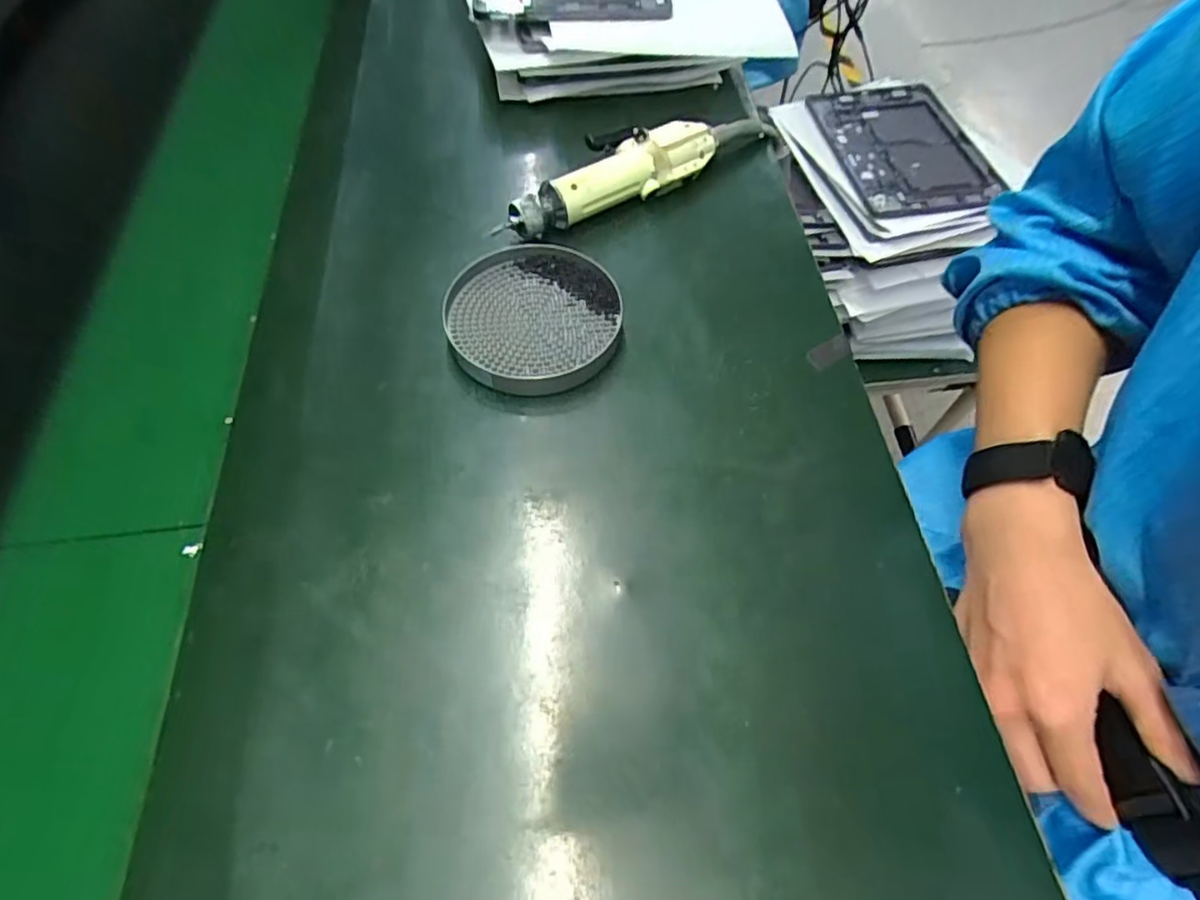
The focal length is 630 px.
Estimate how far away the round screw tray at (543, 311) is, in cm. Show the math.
Opposite edges: (442, 320), (622, 320)
Actual size across the view ≈ 12.0 cm
Size in pixels = 622 − 442 = 180 px
Depth = focal length × actual size / size in pixels = 630 × 12.0 / 180 = 42.0 cm
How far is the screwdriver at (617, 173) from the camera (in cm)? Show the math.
Opposite edges: (488, 234), (762, 120)
Actual size across the view ≈ 22.7 cm
Size in pixels = √((762 − 488)² + (234 − 120)²) = 297 px
Depth = focal length × actual size / size in pixels = 630 × 22.7 / 297 = 48.2 cm
